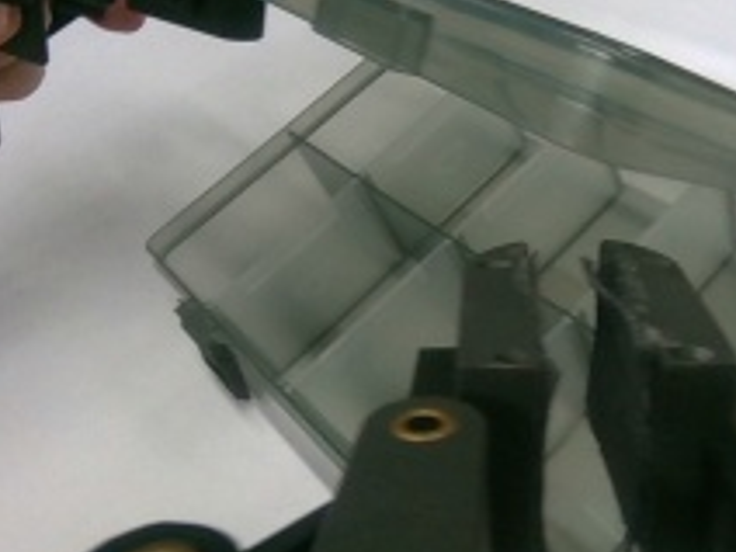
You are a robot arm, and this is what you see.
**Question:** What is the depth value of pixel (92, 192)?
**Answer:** about 40.3 cm

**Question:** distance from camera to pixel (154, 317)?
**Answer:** about 32.0 cm

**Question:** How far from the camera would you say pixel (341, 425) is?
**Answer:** about 22.5 cm

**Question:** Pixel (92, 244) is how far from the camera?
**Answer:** about 37.2 cm

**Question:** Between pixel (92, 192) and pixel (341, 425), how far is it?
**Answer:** about 23.2 cm

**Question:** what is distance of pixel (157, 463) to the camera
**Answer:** about 26.9 cm

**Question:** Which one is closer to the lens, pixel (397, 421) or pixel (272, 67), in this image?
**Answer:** pixel (397, 421)

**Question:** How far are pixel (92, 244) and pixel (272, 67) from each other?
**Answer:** about 12.5 cm

